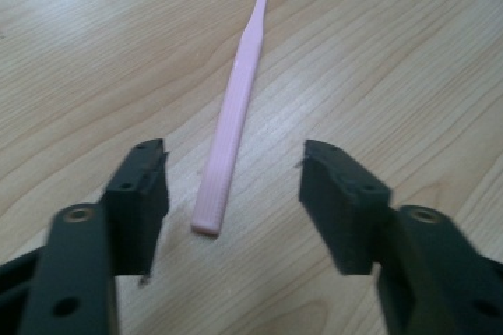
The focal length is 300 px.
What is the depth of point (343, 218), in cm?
7.8
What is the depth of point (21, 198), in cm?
13.5
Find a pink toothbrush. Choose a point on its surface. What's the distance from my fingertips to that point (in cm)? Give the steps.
Where the fingertips would meet: at (242, 173), depth ≈ 11.2 cm
Pink toothbrush: at (231, 131), depth ≈ 14.6 cm
Ahead = object depth - fingertip depth = 14.6 - 11.2 = 3.4 cm
Right of the fingertips ≈ -0.2 cm
Down from the fingertips ≈ -1.9 cm
Distance = √(ahead² + right² + down²) = √(3.4² + (-0.2)² + (-1.9)²) = 3.9 cm
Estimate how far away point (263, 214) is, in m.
0.135
